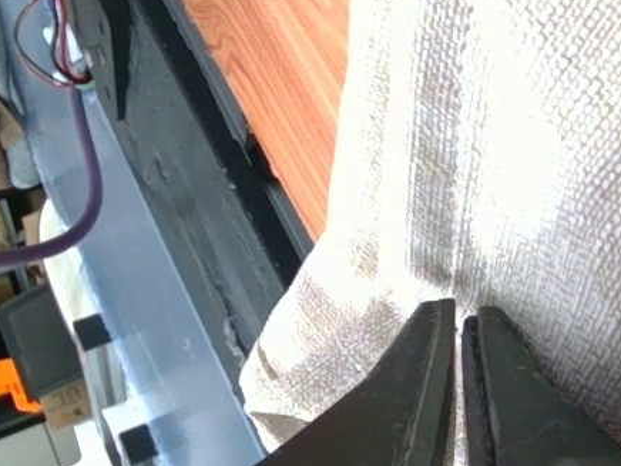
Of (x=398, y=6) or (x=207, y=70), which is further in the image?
(x=207, y=70)

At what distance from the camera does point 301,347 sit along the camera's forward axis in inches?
7.94

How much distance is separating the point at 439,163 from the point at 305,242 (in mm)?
156

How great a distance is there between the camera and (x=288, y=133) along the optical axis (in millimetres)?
252

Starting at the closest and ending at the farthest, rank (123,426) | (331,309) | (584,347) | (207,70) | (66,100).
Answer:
(584,347)
(331,309)
(207,70)
(66,100)
(123,426)

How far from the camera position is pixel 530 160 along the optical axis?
11.8 centimetres

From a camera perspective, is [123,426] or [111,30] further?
[123,426]

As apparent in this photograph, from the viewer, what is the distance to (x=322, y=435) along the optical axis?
0.093 meters

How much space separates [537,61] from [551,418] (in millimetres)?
45

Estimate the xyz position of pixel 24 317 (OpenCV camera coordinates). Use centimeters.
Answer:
(-104.0, 31.1, 364.2)

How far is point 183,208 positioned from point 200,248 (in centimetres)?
1.9

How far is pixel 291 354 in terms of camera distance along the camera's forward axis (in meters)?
0.205

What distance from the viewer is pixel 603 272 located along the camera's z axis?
11.0 centimetres

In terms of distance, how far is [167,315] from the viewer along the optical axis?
50.8cm

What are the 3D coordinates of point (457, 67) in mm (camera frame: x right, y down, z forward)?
(21, -23, 127)

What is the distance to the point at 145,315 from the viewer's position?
0.591m

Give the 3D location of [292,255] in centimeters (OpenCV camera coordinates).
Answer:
(-0.4, 0.7, 30.4)

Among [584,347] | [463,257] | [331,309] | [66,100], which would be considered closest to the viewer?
[584,347]

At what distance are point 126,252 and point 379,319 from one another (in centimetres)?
42.2

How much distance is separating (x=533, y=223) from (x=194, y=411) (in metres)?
0.441

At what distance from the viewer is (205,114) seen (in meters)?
0.330

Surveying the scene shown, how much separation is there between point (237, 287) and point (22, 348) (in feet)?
11.404

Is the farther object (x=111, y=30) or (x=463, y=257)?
(x=111, y=30)
